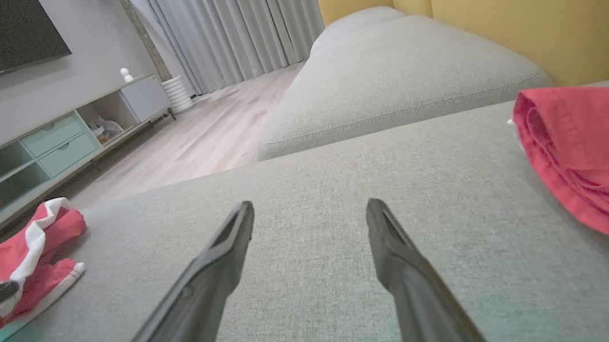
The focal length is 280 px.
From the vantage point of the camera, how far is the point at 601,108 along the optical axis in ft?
0.519

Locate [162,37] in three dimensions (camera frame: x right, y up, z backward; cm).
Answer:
(-173.9, 163.5, -349.5)

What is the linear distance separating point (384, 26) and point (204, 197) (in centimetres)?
110.4

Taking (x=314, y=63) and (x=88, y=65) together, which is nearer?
(x=314, y=63)

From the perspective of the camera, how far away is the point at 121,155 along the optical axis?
2.421 meters

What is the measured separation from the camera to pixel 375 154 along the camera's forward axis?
292mm

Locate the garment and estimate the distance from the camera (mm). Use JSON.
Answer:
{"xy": [11, 255], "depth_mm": 302}

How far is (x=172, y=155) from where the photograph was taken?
6.265 feet

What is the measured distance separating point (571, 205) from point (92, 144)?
2.553m

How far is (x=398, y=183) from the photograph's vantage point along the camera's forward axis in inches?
9.07

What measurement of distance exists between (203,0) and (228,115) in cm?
184.1

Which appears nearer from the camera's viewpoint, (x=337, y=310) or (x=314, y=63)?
(x=337, y=310)

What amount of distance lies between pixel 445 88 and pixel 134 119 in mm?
2650

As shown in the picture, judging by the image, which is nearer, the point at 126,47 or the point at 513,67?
the point at 513,67

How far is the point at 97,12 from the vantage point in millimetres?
2678

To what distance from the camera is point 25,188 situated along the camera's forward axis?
1792mm

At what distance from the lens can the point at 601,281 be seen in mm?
121

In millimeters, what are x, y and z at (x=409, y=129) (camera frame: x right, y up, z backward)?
(124, 48, -332)
